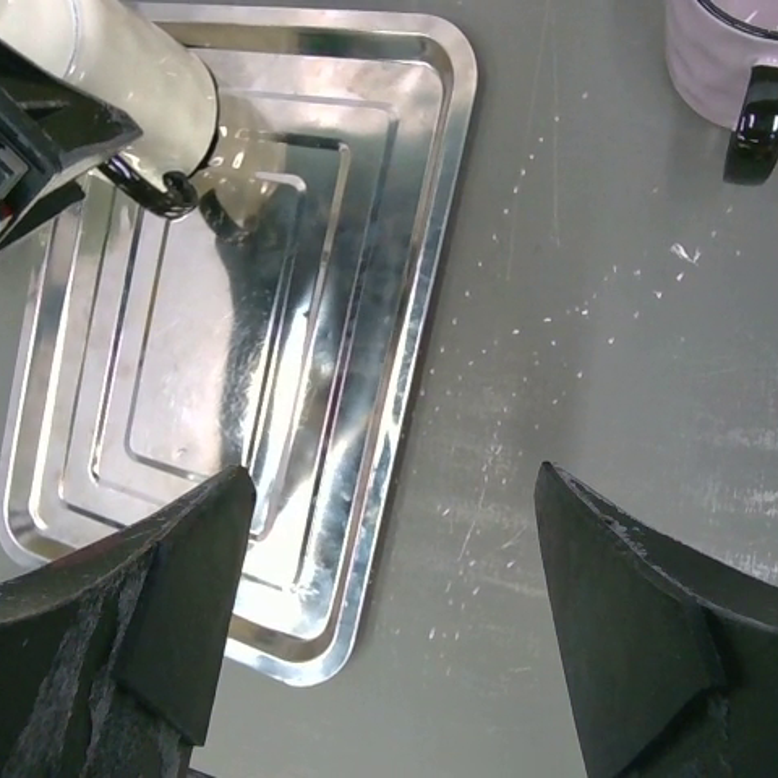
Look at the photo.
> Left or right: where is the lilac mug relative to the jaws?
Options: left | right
right
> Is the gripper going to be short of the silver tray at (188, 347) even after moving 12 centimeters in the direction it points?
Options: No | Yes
Yes
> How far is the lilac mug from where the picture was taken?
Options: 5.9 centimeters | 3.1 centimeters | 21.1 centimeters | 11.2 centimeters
21.1 centimeters
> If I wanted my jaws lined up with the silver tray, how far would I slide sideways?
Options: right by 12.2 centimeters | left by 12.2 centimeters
left by 12.2 centimeters
